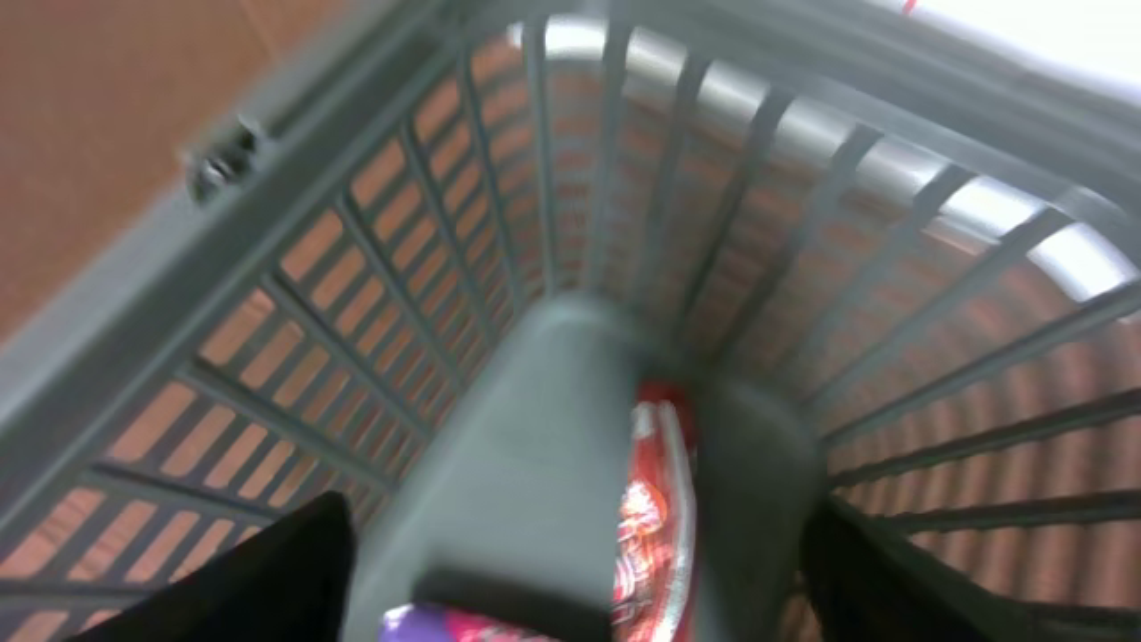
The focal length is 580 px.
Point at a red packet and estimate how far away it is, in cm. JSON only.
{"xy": [660, 509], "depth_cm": 34.3}
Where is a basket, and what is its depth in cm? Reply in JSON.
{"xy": [544, 202], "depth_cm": 32.2}
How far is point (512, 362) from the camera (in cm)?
39.7
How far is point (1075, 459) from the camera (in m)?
0.199
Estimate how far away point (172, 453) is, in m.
0.184
